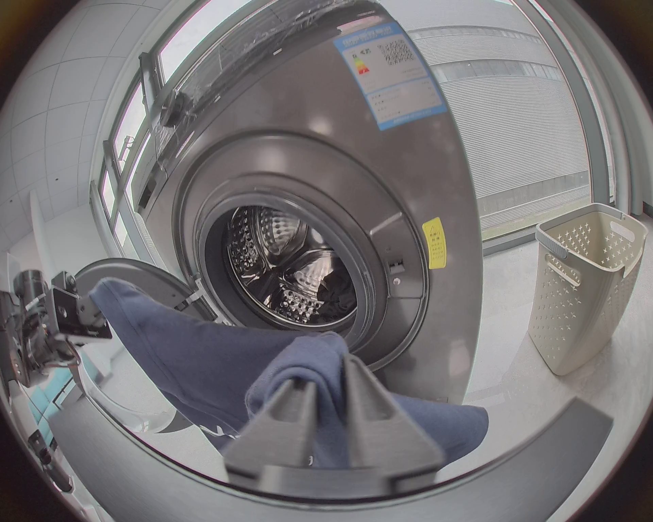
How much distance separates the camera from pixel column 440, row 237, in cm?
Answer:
about 15.6 cm
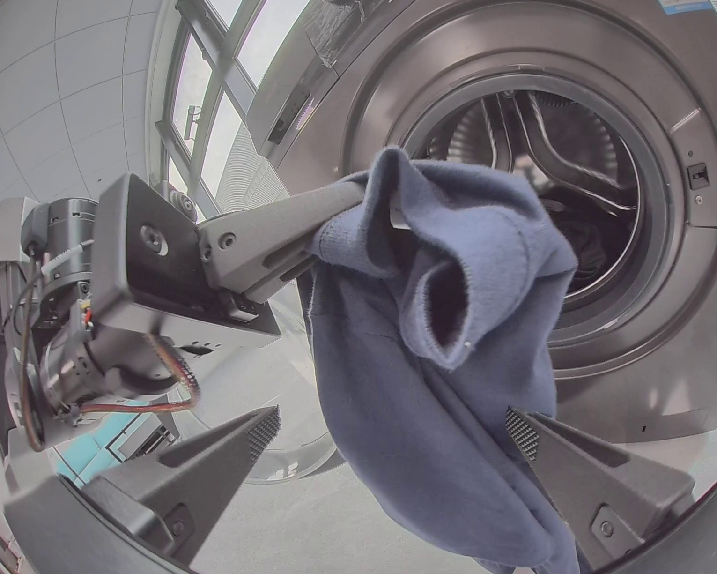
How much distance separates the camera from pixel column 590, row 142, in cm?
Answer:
about 27.4 cm
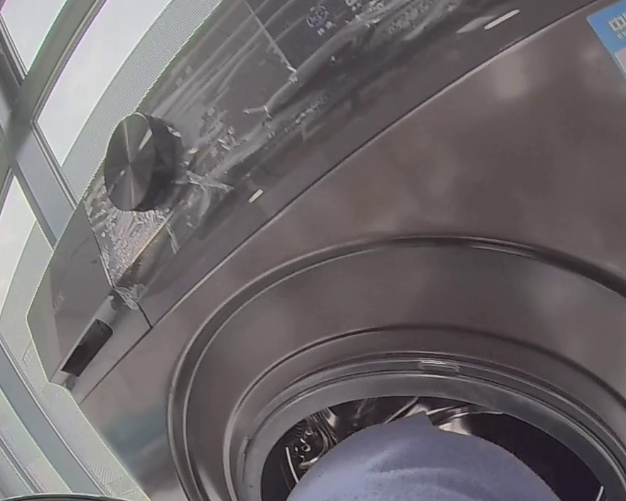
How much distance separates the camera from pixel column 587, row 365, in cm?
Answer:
about 15.3 cm
